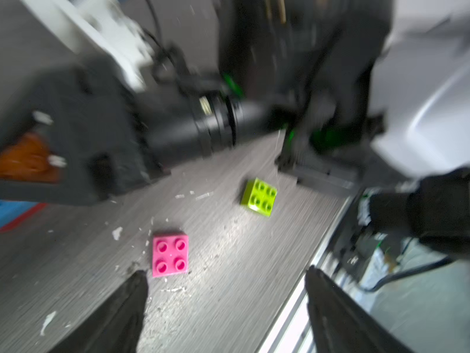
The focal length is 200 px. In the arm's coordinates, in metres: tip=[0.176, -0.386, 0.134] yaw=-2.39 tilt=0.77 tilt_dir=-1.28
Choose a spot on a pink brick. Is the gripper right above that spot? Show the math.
Pink brick: at (169, 255)
Where the gripper would land: (183, 249)
Error right in the image ≈ -0.012 m
Error up in the image ≈ -0.004 m
Image right, in the arm's axes = (cos(yaw), sin(yaw)) = (cos(-2.39), sin(-2.39)) = (-0.731, -0.683)
Image up, in the arm's axes = (-sin(yaw), cos(yaw)) = (0.683, -0.731)
Move = error right · image right + error up · image up = -0.012 · (-0.731, -0.683) + (-0.004) · (0.683, -0.731) = (0.006, 0.011) m
Goal = tip + move = (0.176, -0.386) + (0.006, 0.011) = (0.182, -0.375) m
Length of the move = √(0.006² + 0.011²) = 0.013 m
Lined up (within 0.02 m)? 0.013 < 0.02, so yes
